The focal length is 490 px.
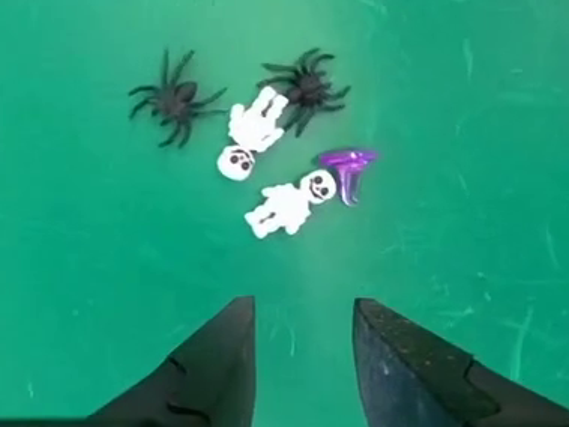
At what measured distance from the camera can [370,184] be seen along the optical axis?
0.653ft

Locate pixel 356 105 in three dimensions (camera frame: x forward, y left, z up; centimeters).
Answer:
(19.5, -2.8, 4.2)

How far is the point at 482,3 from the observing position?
0.205 metres

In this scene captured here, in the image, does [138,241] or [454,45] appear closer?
[138,241]

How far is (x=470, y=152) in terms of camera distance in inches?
8.25

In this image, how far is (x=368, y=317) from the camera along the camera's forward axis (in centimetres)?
9.4

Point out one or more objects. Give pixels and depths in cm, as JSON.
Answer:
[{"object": "purple hat", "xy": [349, 169], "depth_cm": 19.4}]

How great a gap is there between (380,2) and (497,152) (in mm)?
80

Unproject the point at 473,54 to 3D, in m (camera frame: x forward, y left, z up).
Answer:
(0.206, -0.078, 0.065)

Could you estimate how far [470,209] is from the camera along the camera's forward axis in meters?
0.212

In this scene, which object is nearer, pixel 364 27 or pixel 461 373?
pixel 461 373

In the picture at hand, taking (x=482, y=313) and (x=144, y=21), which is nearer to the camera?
(x=144, y=21)

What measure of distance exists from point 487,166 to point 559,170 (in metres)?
0.037

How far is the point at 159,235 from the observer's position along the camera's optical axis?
0.589 ft

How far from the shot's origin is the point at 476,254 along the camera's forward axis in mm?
215

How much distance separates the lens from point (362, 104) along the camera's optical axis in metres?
0.195

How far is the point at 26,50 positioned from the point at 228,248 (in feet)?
0.324

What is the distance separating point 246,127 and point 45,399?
0.126m
